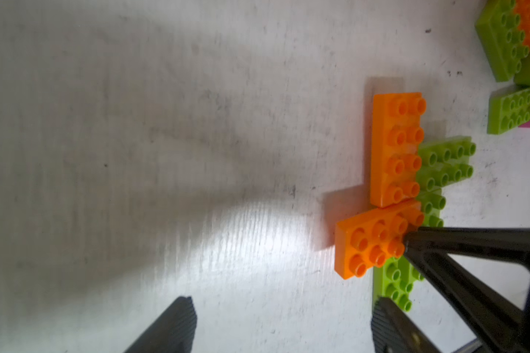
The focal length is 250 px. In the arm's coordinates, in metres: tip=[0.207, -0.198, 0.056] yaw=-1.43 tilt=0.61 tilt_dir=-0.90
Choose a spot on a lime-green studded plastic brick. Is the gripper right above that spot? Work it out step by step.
Lime-green studded plastic brick: at (500, 35)
Spot straight below the gripper: (241, 257)
Error right in the picture ≈ 0.210 m
Error up in the picture ≈ 0.129 m
Picture right, in the arm's axes = (cos(yaw), sin(yaw)) = (cos(-1.43), sin(-1.43)) = (0.140, -0.990)
Picture up, in the arm's axes = (-sin(yaw), cos(yaw)) = (0.990, 0.140)
Move = error right · picture right + error up · picture up = 0.210 · (0.140, -0.990) + 0.129 · (0.990, 0.140) = (0.157, -0.190) m
Target = tip + move = (0.207, -0.198) + (0.157, -0.190) = (0.364, -0.388) m
Length of the move = √(0.157² + (-0.190)²) = 0.246 m
Lined up (within 0.02 m)? 0.246 ≥ 0.02, so no
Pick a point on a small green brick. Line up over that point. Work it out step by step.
Small green brick: at (512, 110)
Spot straight below the gripper: (241, 257)
Error right in the picture ≈ 0.257 m
Error up in the picture ≈ 0.076 m
Picture right, in the arm's axes = (cos(yaw), sin(yaw)) = (cos(-1.43), sin(-1.43)) = (0.140, -0.990)
Picture up, in the arm's axes = (-sin(yaw), cos(yaw)) = (0.990, 0.140)
Move = error right · picture right + error up · picture up = 0.257 · (0.140, -0.990) + 0.076 · (0.990, 0.140) = (0.111, -0.244) m
Target = tip + move = (0.207, -0.198) + (0.111, -0.244) = (0.318, -0.442) m
Length of the move = √(0.111² + (-0.244)²) = 0.268 m
Lined up to begin with (within 0.02 m)? 0.268 ≥ 0.02, so no
